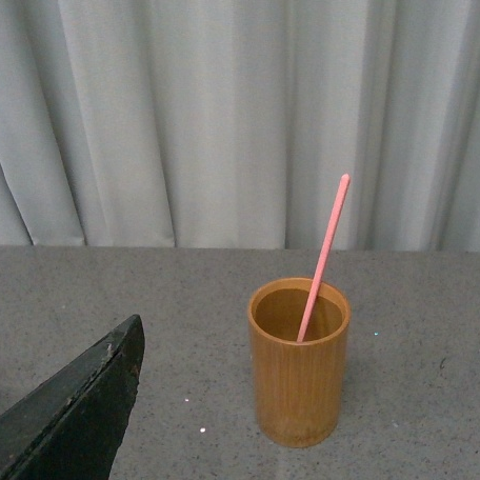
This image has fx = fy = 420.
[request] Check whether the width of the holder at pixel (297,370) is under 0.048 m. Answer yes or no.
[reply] No
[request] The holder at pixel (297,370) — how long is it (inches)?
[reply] 5.8 in
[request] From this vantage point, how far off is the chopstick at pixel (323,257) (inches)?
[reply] 14.0 in
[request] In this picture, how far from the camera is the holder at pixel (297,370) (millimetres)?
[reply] 319 mm
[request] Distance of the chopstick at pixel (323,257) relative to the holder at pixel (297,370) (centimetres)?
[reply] 9.5 cm
